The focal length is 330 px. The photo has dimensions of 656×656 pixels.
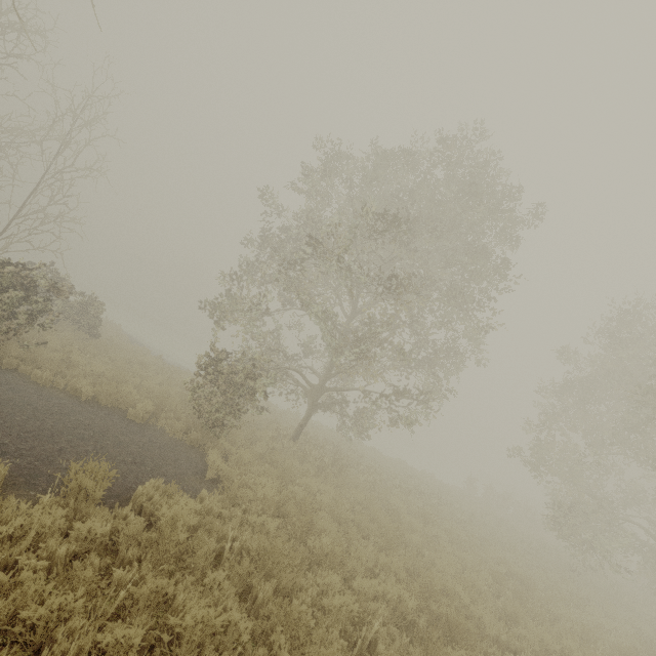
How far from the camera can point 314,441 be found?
53.4 feet

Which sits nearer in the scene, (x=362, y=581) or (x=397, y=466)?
(x=362, y=581)

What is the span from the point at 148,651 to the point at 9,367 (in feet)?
30.5

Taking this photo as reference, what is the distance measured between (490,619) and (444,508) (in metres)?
9.05

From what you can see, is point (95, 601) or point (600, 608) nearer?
point (95, 601)

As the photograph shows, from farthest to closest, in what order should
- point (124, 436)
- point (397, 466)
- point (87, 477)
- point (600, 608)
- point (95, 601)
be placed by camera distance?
1. point (397, 466)
2. point (600, 608)
3. point (124, 436)
4. point (87, 477)
5. point (95, 601)

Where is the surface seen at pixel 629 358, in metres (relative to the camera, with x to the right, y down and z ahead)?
(13.09, 1.31, 14.23)

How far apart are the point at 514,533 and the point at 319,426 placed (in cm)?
1263

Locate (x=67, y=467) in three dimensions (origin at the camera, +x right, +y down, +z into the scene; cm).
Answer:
(-477, 256, 599)

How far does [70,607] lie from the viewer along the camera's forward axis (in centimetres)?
312

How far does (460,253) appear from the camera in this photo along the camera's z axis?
14484 millimetres

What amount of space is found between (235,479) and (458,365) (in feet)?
38.0

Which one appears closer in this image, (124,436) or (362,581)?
(362,581)

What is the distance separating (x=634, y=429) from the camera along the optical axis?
13.8m

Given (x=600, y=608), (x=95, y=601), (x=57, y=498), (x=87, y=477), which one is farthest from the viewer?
(x=600, y=608)

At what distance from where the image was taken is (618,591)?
1459 centimetres

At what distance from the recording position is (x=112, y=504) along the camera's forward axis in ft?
18.3

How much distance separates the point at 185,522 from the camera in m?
5.13

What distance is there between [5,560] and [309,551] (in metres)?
4.77

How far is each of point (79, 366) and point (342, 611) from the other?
37.6 feet

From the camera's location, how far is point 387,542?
828 centimetres

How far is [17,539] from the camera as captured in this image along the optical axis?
388cm
